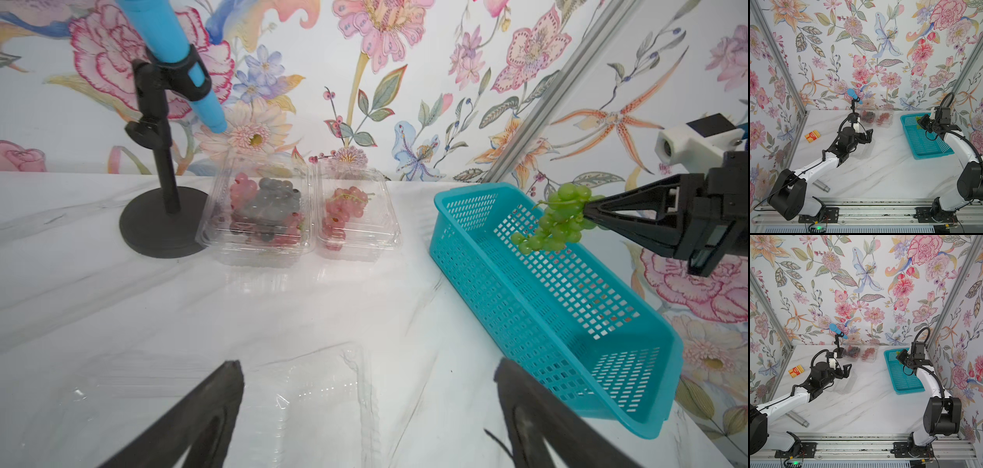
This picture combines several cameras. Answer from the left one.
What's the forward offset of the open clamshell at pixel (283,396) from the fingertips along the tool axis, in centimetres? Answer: 10.4 centimetres.
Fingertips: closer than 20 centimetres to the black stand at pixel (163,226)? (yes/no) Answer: No.
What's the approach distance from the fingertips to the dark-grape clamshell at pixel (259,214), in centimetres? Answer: 22.9 centimetres.
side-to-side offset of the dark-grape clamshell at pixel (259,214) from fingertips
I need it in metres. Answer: Left: 0.135 metres.
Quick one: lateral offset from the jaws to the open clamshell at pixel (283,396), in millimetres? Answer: Left: 89 millimetres.
